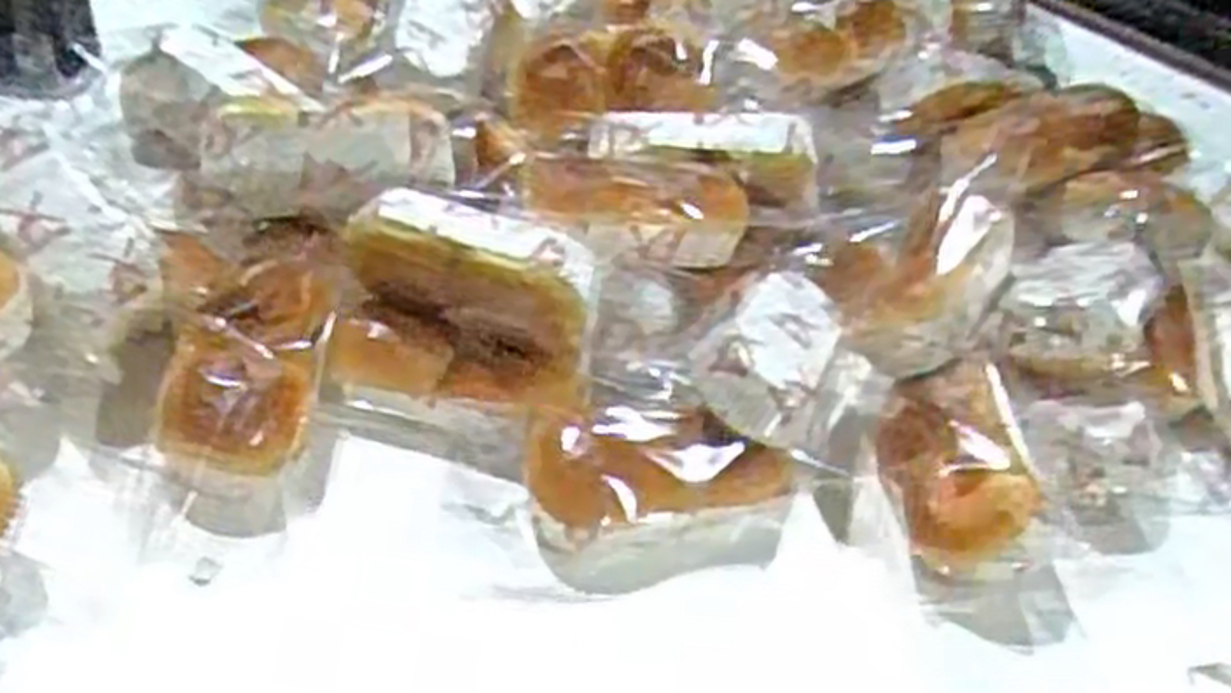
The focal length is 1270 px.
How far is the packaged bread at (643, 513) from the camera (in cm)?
64.1
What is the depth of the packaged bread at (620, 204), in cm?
73.3
